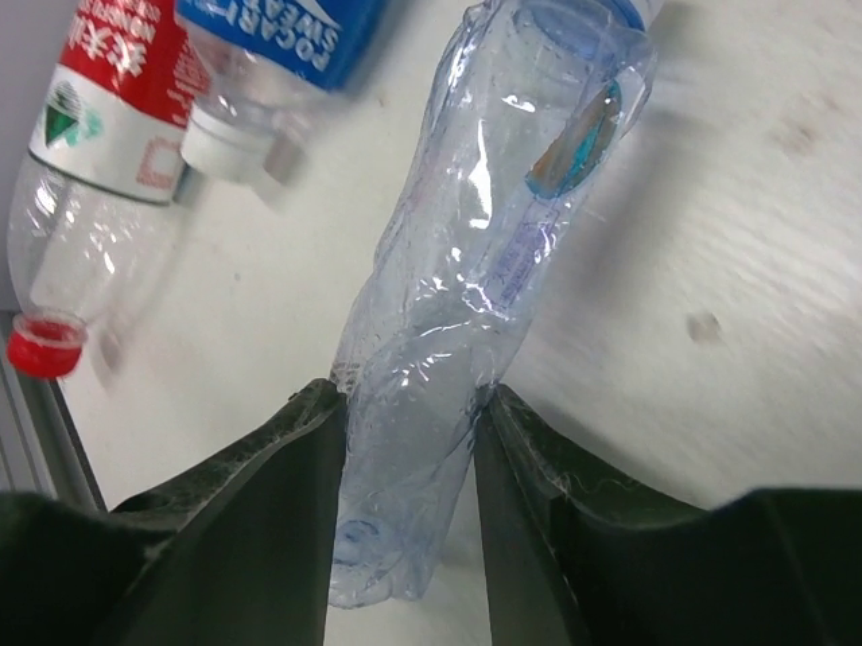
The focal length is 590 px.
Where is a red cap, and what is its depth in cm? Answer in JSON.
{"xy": [46, 339], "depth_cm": 28.3}
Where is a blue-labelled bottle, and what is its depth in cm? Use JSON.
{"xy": [280, 47], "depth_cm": 19.2}
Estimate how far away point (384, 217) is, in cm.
20.3
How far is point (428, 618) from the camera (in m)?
0.172
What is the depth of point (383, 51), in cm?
21.3
